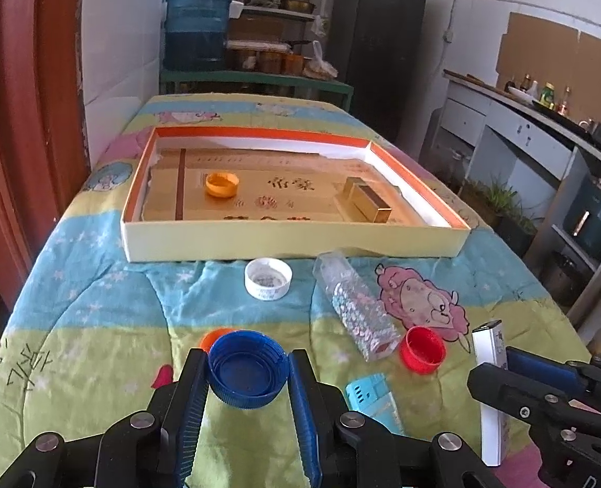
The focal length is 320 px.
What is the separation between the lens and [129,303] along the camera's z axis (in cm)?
17.5

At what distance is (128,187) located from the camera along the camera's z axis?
11.09 inches

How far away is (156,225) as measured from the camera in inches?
7.57

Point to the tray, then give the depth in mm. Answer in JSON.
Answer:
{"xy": [297, 245], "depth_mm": 235}

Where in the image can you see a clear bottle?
[361, 309]

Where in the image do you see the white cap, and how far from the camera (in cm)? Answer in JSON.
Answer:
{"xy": [268, 277], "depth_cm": 21.8}

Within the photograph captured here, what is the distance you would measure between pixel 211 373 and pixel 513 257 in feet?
1.23

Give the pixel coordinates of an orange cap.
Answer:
(210, 338)

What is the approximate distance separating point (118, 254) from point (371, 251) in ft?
0.64

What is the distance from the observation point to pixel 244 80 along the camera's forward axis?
117.9 centimetres

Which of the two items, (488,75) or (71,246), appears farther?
(488,75)

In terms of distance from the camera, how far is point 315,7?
195.3 cm

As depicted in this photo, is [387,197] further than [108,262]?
Yes

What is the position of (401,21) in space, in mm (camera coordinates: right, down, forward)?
(821, -1667, 1920)

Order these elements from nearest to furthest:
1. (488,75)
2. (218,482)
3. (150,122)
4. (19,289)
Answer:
(218,482) → (19,289) → (150,122) → (488,75)

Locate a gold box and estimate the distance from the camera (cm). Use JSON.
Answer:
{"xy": [367, 201], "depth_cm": 31.4}

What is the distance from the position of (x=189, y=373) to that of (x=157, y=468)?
1.59 inches

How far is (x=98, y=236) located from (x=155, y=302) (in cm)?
9.0

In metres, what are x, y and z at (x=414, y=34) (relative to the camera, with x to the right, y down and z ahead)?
(0.933, -1.610, 2.005)

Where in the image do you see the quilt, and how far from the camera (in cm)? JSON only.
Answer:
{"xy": [88, 345], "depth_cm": 14.3}

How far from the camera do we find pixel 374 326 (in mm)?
180

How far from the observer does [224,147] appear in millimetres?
397

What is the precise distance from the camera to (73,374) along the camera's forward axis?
0.13m
